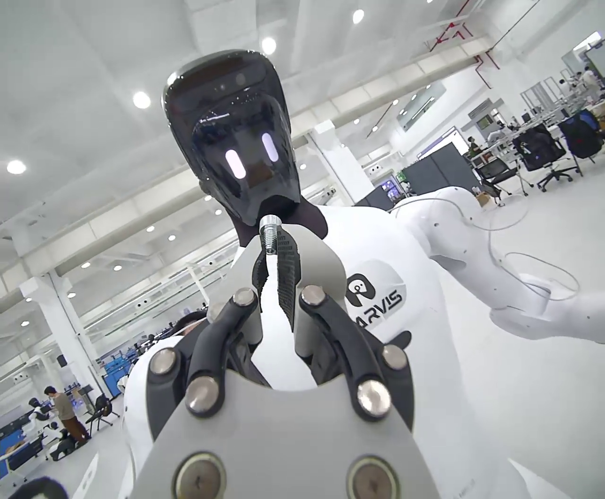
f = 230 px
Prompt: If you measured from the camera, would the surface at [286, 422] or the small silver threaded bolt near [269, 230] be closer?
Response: surface at [286, 422]

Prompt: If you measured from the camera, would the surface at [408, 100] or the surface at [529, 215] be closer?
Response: surface at [529, 215]

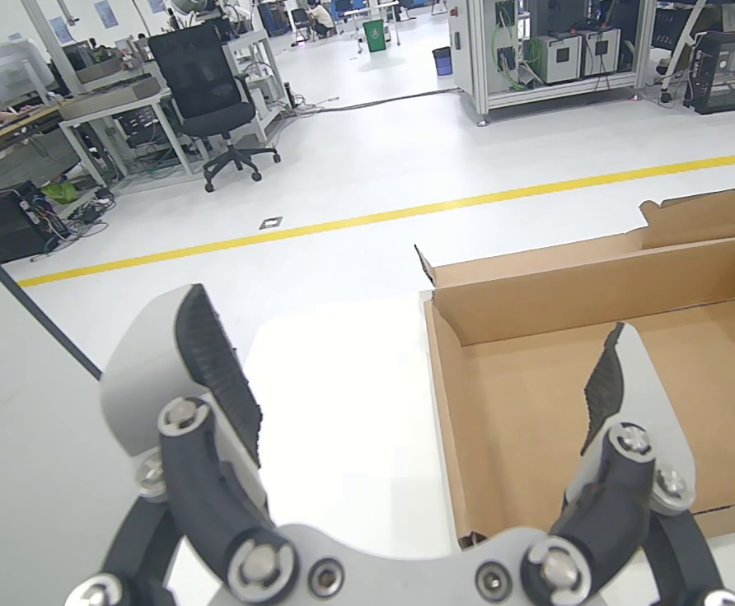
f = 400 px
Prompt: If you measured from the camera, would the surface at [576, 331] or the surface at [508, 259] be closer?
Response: surface at [576, 331]

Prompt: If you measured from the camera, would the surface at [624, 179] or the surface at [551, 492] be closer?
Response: surface at [551, 492]

